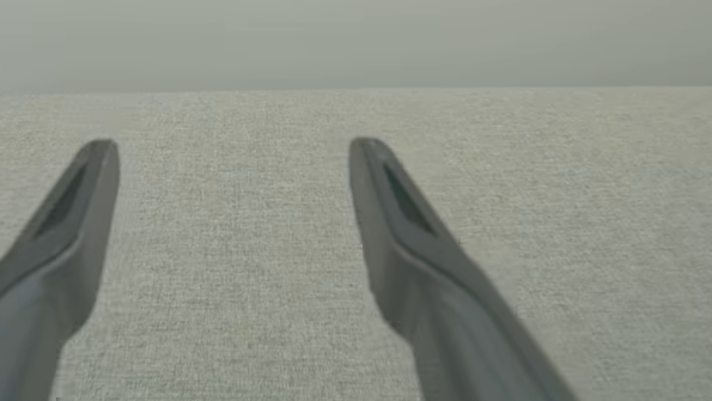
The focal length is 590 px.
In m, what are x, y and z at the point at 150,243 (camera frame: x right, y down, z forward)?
(-0.096, 0.021, 0.269)

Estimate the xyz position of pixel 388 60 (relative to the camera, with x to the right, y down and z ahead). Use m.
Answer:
(0.036, -0.155, 0.654)

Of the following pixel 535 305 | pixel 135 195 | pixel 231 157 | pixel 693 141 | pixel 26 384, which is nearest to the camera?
pixel 26 384

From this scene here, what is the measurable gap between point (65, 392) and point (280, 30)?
0.48 meters

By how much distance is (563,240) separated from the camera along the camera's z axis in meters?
0.30

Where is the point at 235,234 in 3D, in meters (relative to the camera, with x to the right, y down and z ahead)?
(-0.057, 0.016, 0.280)

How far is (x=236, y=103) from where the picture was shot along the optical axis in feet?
1.28

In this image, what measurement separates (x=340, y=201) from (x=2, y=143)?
0.697 feet

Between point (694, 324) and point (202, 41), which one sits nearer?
point (694, 324)

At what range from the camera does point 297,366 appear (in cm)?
23.2

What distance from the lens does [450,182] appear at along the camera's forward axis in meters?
0.33

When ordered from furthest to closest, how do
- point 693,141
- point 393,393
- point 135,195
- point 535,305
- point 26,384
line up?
point 693,141 → point 135,195 → point 535,305 → point 393,393 → point 26,384

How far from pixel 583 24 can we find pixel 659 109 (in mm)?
253

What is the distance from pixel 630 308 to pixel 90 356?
21.9 cm

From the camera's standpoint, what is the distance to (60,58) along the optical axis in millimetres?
602

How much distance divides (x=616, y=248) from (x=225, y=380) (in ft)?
0.62

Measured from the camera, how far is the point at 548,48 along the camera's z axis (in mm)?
667

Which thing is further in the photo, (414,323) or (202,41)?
(202,41)

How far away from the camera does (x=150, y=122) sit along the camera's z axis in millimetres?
358

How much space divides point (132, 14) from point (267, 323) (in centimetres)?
46.3

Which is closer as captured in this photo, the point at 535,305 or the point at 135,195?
the point at 535,305

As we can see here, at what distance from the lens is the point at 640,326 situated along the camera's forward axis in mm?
269

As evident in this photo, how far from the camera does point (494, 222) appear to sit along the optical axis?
1.015 ft
